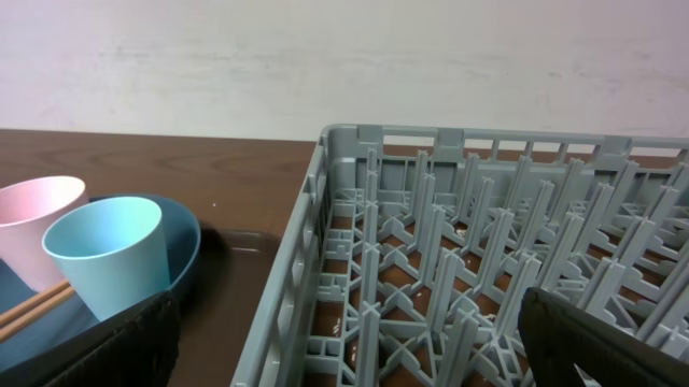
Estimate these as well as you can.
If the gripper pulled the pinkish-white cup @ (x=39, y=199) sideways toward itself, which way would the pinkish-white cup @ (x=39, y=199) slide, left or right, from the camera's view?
right
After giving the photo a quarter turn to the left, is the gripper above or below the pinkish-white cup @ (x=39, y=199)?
above
